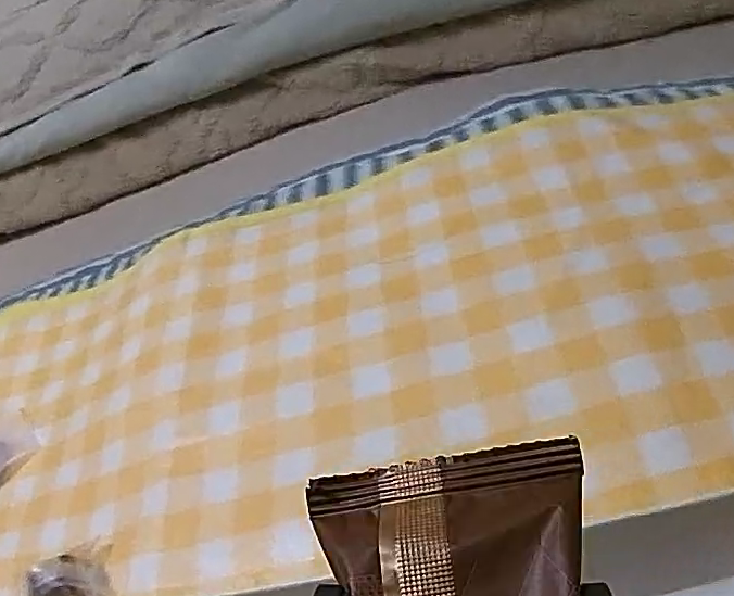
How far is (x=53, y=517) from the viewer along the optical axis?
12.51 inches

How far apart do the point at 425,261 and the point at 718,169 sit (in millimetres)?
173

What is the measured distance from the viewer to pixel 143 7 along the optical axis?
647 millimetres

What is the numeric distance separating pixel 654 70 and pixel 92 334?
0.470 metres

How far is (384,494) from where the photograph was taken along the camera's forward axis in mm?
107

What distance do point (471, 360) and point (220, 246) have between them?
0.673 feet

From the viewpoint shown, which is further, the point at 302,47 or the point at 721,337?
the point at 302,47

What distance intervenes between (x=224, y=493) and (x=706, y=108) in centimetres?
36.3

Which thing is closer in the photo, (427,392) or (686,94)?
(427,392)

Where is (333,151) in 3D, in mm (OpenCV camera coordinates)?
(-29, -122, 548)

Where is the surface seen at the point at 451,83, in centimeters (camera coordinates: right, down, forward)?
(7.0, -19.7, 58.3)

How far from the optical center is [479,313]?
310 millimetres

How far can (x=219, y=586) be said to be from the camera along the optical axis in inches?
9.79

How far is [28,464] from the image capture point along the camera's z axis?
1.174 ft

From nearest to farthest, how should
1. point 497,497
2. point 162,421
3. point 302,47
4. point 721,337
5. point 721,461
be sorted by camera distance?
point 497,497, point 721,461, point 721,337, point 162,421, point 302,47

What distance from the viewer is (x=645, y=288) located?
288 millimetres

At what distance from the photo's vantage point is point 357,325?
13.14 inches

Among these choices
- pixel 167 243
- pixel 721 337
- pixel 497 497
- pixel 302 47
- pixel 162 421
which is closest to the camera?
pixel 497 497

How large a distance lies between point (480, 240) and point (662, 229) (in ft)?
0.312

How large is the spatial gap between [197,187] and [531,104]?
0.308 metres

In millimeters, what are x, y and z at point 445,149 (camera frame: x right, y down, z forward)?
(48, -96, 419)

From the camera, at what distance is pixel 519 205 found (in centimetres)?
35.9

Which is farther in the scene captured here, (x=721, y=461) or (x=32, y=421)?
(x=32, y=421)
